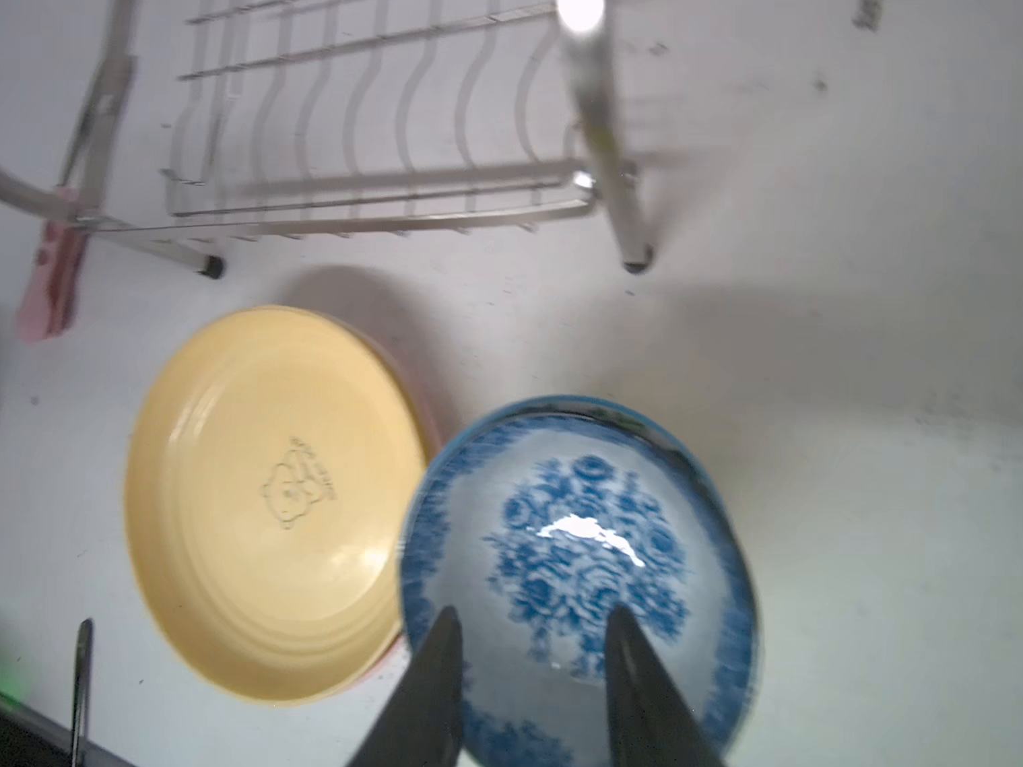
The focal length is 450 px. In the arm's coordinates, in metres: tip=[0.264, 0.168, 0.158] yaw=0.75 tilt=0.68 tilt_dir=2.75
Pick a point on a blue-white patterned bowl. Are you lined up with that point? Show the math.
Blue-white patterned bowl: pixel (566, 515)
Where the gripper would land if lowered vertically: (602, 538)
Gap right in the image ≈ -0.014 m
Gap up in the image ≈ 0.007 m
Image right, in the arm's axes = (cos(yaw), sin(yaw)) = (cos(0.75), sin(0.75)) = (0.732, 0.682)
Image up, in the arm's axes = (-sin(yaw), cos(yaw)) = (-0.682, 0.732)
Move = gap right × image right + gap up × image up = -0.014 × (0.732, 0.682) + 0.007 × (-0.682, 0.732) = (-0.015, -0.004) m
New position = tip + move = (0.264, 0.168) + (-0.015, -0.004) = (0.249, 0.164) m
Distance to move = √((-0.015)² + (-0.004)²) = 0.016 m
Lined up (within 0.02 m)? 0.016 < 0.02, so yes
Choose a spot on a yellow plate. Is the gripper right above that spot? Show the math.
Yellow plate: pixel (279, 448)
Where the gripper would land if lowered vertically: (602, 538)
Gap right in the image ≈ -0.199 m
Gap up in the image ≈ 0.032 m
Image right, in the arm's axes = (cos(yaw), sin(yaw)) = (cos(0.75), sin(0.75)) = (0.732, 0.682)
Image up, in the arm's axes = (-sin(yaw), cos(yaw)) = (-0.682, 0.732)
Move = gap right × image right + gap up × image up = -0.199 × (0.732, 0.682) + 0.032 × (-0.682, 0.732) = (-0.167, -0.112) m
New position = tip + move = (0.264, 0.168) + (-0.167, -0.112) = (0.097, 0.056) m
Distance to move = √((-0.167)² + (-0.112)²) = 0.201 m
Lined up (within 0.02 m)? 0.201 ≥ 0.02, so no
